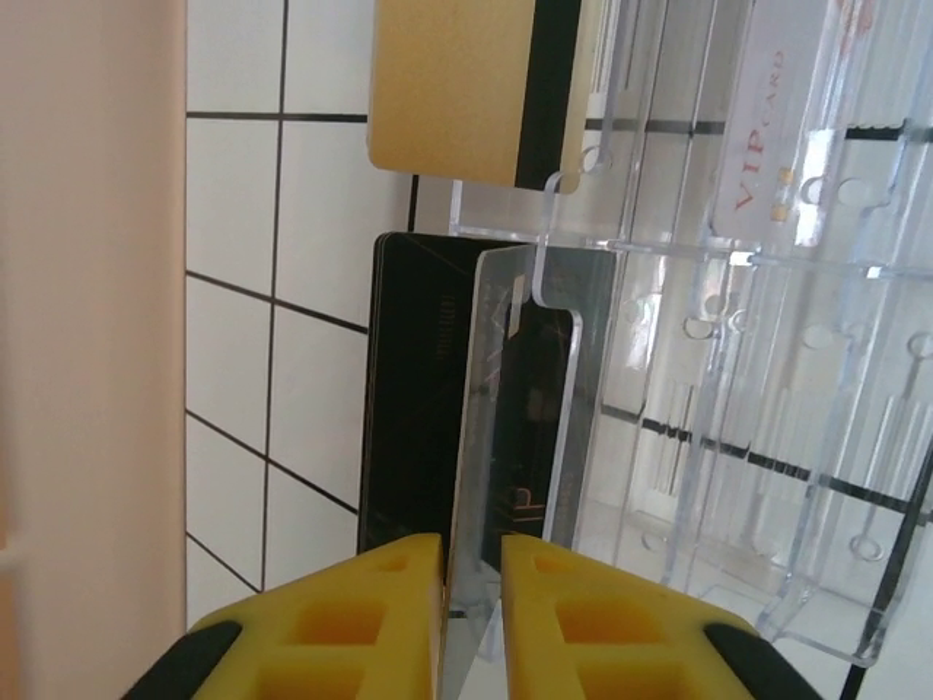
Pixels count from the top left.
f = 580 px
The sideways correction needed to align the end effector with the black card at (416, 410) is 12mm to the left.
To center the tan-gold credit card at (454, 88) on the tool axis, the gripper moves 4mm to the left and 69mm up.
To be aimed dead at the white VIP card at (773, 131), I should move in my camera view up.
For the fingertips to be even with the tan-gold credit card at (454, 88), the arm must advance 53mm.
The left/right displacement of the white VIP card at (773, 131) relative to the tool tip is 90mm to the right.
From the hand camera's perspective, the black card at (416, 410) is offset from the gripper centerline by 7mm up.
